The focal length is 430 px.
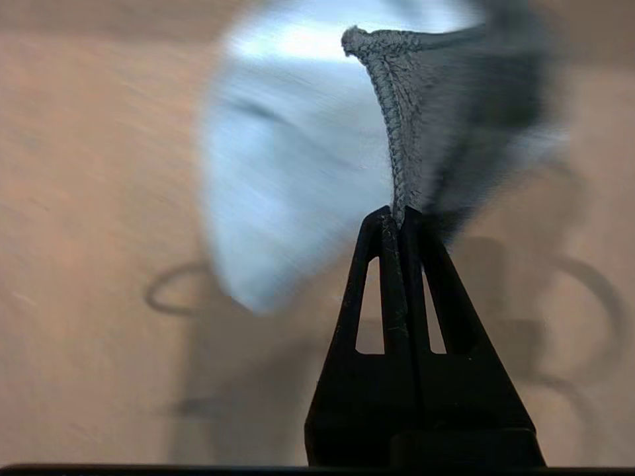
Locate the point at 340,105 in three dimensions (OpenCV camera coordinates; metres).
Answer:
(0.013, -0.069, 0.226)

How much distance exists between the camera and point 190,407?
31.0 cm

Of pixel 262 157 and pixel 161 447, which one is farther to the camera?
pixel 161 447

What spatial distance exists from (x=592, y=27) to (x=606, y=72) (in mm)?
21

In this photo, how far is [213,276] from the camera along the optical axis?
27.4cm

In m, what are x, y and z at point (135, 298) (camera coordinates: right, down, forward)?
(-0.118, 0.040, 0.293)

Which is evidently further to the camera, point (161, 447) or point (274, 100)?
point (161, 447)

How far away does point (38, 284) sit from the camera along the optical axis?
308 millimetres

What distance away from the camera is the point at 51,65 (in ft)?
0.843

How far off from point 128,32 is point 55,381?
25.0 cm

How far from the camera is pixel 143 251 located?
0.281 meters

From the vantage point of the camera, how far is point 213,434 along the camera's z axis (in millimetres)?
313

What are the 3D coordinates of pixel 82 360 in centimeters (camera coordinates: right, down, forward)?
(-16.5, 8.7, 32.0)

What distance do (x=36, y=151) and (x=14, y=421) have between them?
220mm

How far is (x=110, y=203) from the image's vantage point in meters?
0.275

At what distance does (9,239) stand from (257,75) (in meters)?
0.204

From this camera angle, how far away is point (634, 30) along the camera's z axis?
0.599 ft

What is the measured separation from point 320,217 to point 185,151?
0.086 m

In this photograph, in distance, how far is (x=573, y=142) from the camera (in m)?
0.202

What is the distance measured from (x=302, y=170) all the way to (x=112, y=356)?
0.636ft

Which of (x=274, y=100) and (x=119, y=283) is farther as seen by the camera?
(x=119, y=283)
